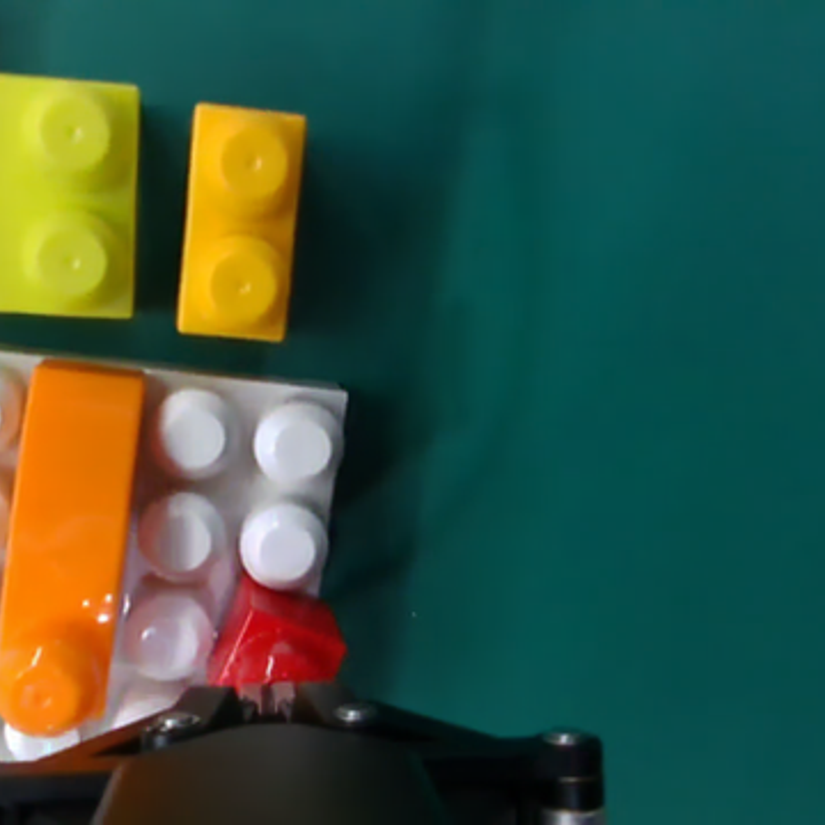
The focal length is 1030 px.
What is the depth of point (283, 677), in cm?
29.5
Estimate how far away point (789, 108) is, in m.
0.35
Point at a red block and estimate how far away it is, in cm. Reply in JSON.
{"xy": [278, 638], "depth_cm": 29.9}
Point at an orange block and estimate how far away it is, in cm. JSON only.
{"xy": [67, 544], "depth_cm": 29.0}
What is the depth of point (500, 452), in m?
0.36
